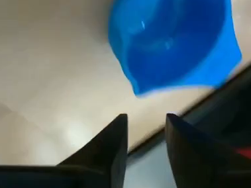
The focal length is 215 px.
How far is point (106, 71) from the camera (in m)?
0.15
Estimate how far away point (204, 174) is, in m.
0.06
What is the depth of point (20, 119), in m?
0.14
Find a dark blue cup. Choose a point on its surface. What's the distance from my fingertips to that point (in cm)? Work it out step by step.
Where the fingertips would meet: at (145, 122), depth ≈ 11.0 cm
Dark blue cup: at (173, 29), depth ≈ 13.4 cm
Forward = object depth - fingertip depth = 13.4 - 11.0 = 2.4 cm
Right of the fingertips ≈ 2.0 cm
Down from the fingertips ≈ -5.4 cm
Distance = √(forward² + right² + down²) = √(2.4² + 2.0² + (-5.4)²) = 6.2 cm
